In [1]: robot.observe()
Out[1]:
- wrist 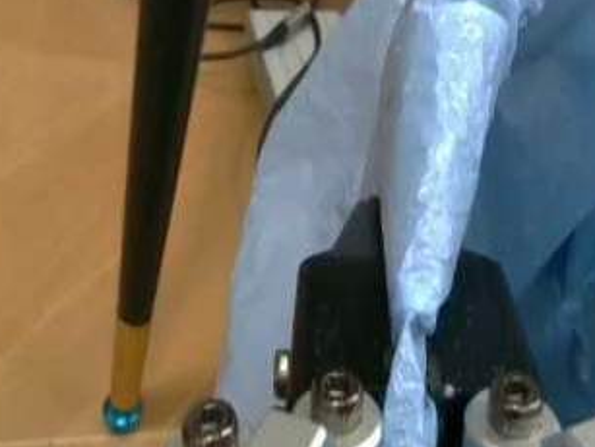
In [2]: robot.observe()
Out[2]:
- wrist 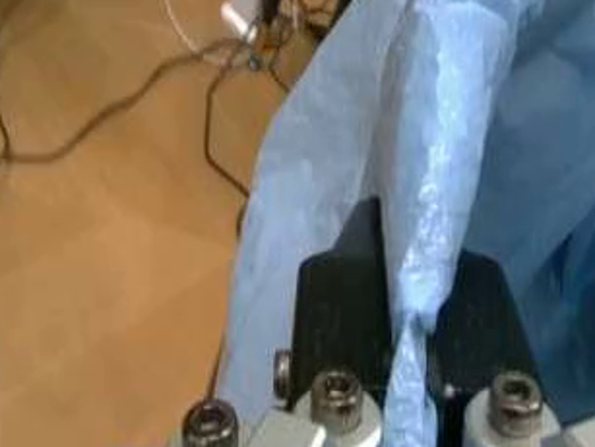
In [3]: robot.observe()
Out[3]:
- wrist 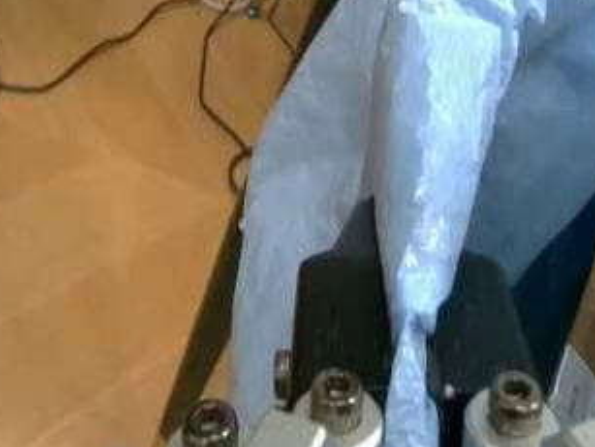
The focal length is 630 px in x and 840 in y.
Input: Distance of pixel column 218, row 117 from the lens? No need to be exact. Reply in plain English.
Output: Roughly 1135 mm from the viewpoint.
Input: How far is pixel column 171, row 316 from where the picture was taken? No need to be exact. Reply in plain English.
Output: That's 928 mm.
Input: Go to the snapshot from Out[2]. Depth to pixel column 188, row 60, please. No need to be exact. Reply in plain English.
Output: Around 1275 mm.
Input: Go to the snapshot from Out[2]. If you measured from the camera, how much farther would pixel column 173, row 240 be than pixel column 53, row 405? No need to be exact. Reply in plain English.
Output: About 182 mm.
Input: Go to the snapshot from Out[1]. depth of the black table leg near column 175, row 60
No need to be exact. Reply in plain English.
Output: The black table leg near column 175, row 60 sits about 370 mm away.
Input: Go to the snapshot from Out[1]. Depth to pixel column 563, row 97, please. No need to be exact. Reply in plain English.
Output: Looks like 145 mm.
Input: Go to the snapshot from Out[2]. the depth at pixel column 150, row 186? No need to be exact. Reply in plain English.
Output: Roughly 1093 mm from the viewpoint.
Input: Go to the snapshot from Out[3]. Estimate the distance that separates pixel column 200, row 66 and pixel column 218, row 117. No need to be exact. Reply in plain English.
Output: My estimate is 95 mm.
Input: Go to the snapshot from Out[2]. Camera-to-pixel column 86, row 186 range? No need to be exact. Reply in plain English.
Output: Looks like 1059 mm.
